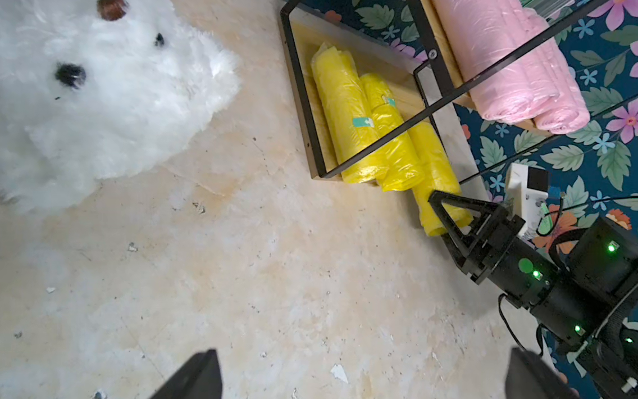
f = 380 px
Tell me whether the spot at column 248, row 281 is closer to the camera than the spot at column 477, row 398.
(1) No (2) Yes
(2) Yes

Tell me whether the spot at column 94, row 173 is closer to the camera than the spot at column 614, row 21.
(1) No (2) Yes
(2) Yes

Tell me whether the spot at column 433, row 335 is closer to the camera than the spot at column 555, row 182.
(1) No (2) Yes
(2) Yes

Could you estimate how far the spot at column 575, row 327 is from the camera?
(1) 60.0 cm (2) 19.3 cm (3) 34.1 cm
(3) 34.1 cm

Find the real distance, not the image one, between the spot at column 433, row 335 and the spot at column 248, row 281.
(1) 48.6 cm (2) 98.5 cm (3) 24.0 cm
(3) 24.0 cm

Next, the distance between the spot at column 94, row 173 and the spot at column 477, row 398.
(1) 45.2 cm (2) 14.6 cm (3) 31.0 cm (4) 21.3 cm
(1) 45.2 cm

